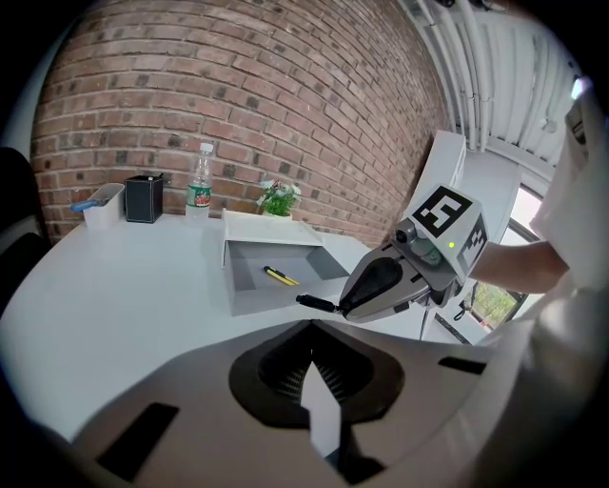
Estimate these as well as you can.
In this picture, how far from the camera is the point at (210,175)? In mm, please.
Close to 322 mm.
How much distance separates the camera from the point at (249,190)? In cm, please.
Maybe 48.1 cm.
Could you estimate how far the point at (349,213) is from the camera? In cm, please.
Somewhere near 83.9 cm.
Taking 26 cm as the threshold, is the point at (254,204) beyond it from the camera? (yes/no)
Yes
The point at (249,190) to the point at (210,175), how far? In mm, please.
The distance is about 168 mm.
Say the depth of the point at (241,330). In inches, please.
Roughly 6.8 in.
